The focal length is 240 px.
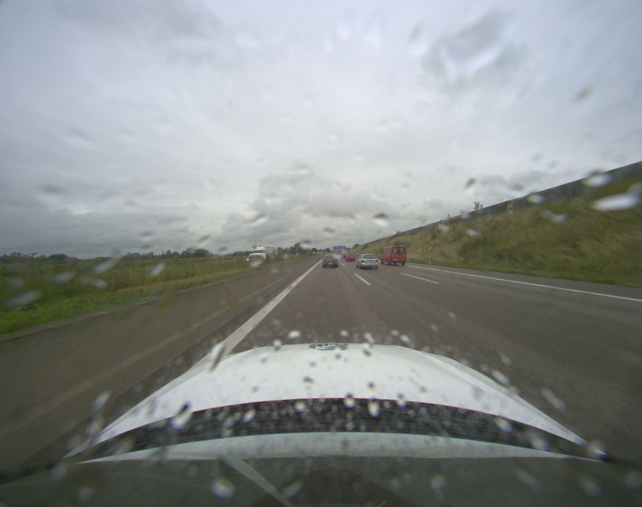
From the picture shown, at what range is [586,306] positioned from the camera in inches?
255

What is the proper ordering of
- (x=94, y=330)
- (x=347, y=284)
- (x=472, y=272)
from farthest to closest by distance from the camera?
(x=472, y=272)
(x=347, y=284)
(x=94, y=330)

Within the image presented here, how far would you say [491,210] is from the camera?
3714 cm

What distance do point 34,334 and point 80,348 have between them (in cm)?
40

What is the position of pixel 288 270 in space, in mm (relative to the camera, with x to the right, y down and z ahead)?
(-2225, 1101, 14474)

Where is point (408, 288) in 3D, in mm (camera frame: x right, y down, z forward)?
(3520, 1530, 10203)

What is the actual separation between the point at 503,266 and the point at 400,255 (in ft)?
30.6

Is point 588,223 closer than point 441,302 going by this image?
No

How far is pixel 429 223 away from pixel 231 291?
61.5 meters

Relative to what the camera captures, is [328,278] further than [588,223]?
No

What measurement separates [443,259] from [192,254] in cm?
3261

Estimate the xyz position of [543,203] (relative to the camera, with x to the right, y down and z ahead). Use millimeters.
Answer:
(25470, -5553, 28033)

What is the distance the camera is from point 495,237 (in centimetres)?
2873

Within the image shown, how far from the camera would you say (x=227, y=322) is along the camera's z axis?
5.40 meters

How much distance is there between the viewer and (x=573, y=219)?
822 inches

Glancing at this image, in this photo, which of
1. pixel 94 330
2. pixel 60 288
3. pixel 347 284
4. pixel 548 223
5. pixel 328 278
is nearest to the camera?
pixel 94 330

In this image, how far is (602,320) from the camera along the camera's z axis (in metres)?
5.17

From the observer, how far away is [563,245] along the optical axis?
58.8ft

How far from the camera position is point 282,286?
36.9 feet

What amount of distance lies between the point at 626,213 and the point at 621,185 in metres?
6.71

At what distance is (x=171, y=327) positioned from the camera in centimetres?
366

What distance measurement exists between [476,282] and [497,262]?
13910 mm

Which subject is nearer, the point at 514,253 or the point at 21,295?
the point at 21,295
